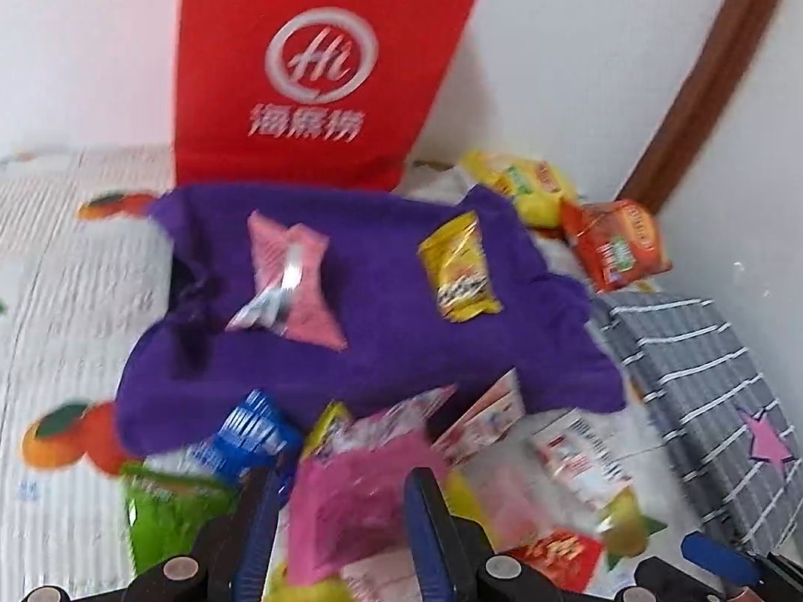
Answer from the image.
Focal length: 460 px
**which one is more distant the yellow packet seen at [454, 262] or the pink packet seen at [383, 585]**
the yellow packet

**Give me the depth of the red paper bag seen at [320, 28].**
278mm

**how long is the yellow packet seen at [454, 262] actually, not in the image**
80mm

